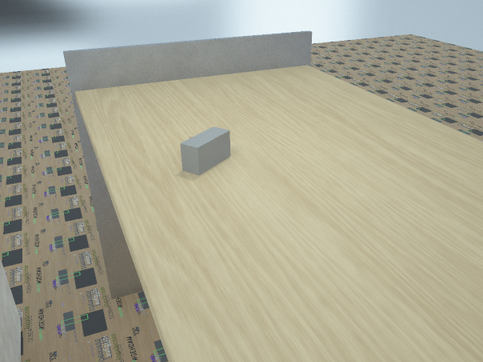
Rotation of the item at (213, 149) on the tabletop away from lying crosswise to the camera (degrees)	57
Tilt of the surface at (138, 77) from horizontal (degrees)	90
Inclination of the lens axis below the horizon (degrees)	27
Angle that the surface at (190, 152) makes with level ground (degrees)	90
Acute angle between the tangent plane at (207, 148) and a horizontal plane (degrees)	89
